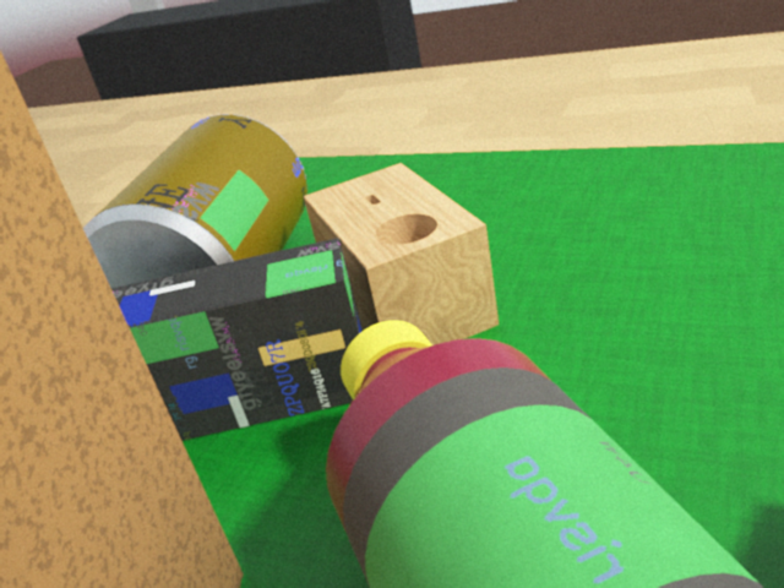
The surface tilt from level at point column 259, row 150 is 47 deg.
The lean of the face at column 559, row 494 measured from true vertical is 86 deg.
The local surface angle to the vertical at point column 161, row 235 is 0 deg.
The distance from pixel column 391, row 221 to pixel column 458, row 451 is 15.5 cm.
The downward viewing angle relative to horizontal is 32 deg.
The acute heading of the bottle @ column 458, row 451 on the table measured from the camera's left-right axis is 68 deg.
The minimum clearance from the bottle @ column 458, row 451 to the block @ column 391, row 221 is 3.8 cm.
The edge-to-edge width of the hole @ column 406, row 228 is 2.5 cm.
